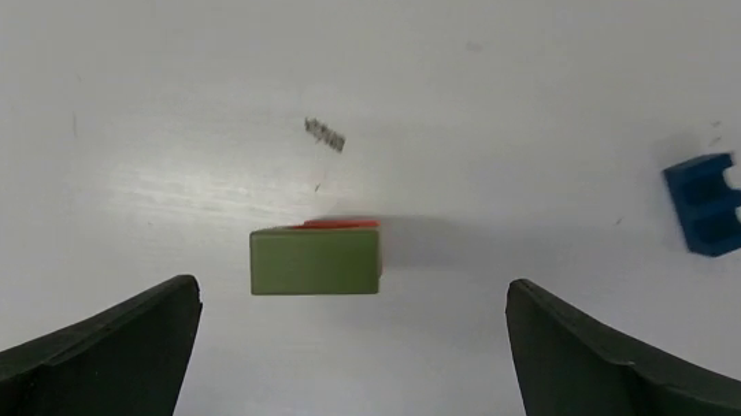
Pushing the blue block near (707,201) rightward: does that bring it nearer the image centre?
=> No.
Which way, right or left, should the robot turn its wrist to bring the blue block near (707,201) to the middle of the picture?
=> Right.
